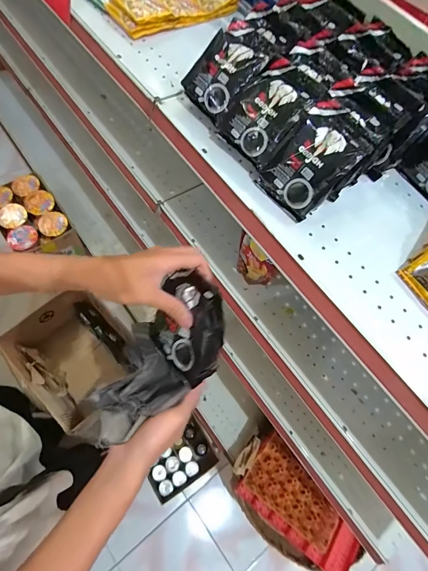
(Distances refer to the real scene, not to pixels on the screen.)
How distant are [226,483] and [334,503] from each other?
54.7cm

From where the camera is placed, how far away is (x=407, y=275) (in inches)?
16.43

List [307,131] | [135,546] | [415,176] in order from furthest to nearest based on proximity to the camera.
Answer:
[135,546], [415,176], [307,131]

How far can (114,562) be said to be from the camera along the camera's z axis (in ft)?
3.616

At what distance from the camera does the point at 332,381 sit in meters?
0.592

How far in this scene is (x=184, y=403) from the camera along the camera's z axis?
381 millimetres

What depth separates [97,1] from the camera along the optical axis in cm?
59.2

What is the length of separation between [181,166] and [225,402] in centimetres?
83.1

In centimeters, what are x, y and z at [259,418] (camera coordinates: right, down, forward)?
(15.9, 46.8, 114.3)

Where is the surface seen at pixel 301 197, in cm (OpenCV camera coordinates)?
(11.1, -11.2, 41.5)

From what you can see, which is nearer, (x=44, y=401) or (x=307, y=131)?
(x=307, y=131)

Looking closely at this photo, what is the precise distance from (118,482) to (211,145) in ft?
1.480

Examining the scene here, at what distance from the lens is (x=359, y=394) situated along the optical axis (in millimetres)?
591

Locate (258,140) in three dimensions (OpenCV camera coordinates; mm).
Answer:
(59, -193, 432)

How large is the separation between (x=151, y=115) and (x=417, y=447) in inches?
27.97

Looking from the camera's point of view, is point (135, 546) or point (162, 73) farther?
point (135, 546)

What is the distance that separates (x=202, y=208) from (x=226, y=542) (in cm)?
120.2

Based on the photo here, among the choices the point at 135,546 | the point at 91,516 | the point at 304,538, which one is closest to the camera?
the point at 91,516

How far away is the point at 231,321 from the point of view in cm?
86.8

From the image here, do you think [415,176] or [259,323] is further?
[259,323]

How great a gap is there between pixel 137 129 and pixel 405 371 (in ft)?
2.464

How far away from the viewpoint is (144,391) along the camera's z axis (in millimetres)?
407

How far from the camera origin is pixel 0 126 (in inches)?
68.87
